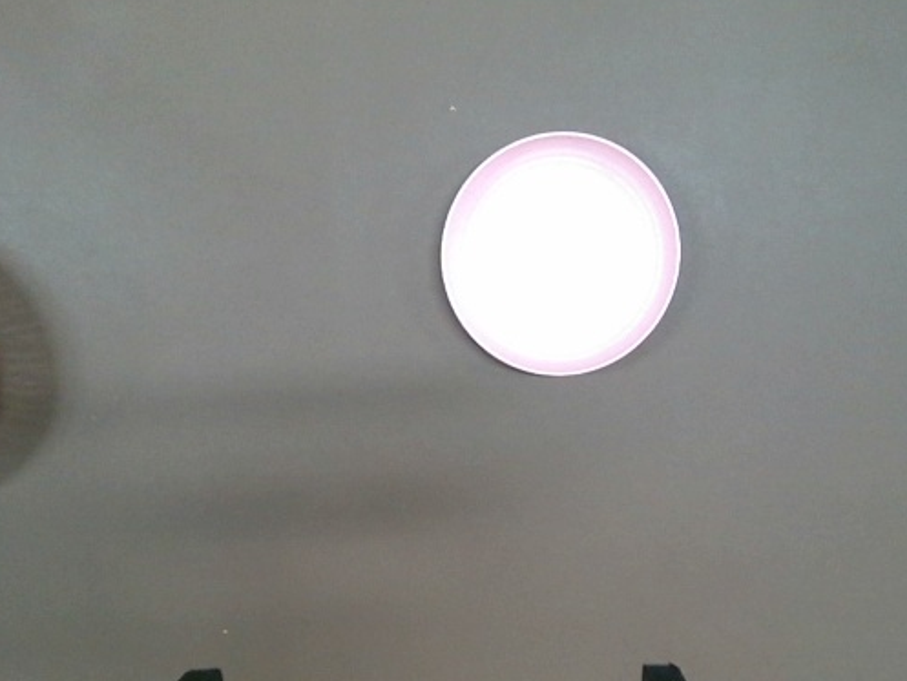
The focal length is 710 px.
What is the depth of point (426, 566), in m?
0.664
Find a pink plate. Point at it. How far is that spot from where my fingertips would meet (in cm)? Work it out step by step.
Where the fingertips would meet: at (434, 678), depth: about 16.4 cm
Pink plate: at (559, 254), depth: about 59.4 cm
Ahead = object depth - fingertip depth = 59.4 - 16.4 = 43.0 cm
Right of the fingertips: about 7.7 cm
Down from the fingertips: about -20.0 cm
Total distance = sqrt(ahead^2 + right^2 + down^2) = sqrt(43.0^2 + 7.7^2 + (-20.0)^2) = 48.0 cm
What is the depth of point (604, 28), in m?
0.567
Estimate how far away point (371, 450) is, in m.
0.643
